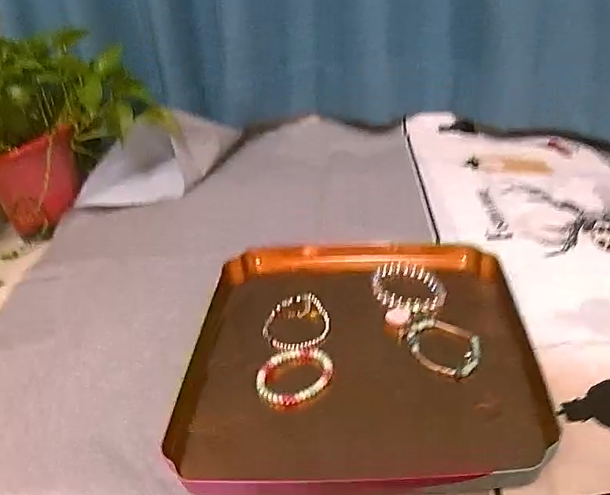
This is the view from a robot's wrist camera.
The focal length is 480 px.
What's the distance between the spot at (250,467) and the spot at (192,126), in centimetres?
53.2
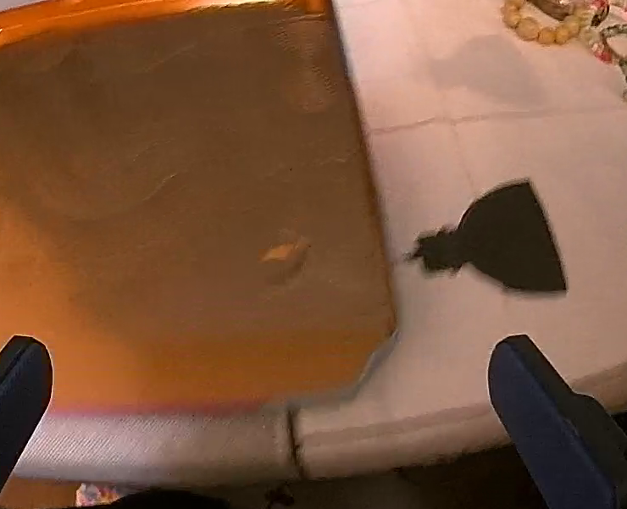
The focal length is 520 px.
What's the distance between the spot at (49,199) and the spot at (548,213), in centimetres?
23.6
